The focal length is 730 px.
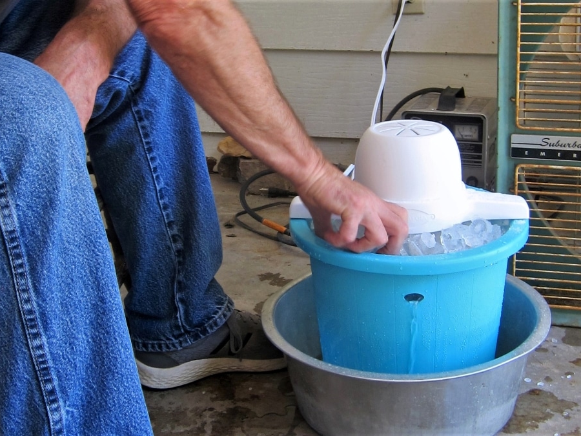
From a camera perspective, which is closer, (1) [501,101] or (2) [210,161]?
(1) [501,101]

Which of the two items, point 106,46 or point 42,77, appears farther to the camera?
point 106,46

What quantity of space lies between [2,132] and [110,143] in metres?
0.39

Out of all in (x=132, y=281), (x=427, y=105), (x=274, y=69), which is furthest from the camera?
(x=274, y=69)

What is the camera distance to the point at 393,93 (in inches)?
79.7

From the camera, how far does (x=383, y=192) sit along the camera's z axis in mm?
968

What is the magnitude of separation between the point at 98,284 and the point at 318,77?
147cm

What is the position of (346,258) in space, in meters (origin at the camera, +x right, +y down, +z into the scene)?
(0.07, 0.05, 0.92)

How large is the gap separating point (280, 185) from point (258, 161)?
4.4 inches

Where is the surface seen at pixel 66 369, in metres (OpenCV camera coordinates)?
(-0.22, 0.15, 0.72)

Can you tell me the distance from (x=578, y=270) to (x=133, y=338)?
804mm

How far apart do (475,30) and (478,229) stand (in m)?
1.03

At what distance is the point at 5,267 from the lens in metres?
0.69

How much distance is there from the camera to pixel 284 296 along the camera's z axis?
3.84 feet

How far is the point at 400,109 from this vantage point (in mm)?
1989

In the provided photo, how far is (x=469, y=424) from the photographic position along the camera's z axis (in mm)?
1003

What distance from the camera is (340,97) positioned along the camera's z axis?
2.10 m

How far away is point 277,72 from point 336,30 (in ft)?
0.71

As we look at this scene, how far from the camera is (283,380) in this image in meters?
1.23

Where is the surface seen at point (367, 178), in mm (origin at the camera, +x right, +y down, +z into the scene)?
(105, -53, 988)

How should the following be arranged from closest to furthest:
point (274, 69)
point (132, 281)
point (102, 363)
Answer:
point (102, 363)
point (132, 281)
point (274, 69)

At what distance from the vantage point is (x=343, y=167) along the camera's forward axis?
2155mm
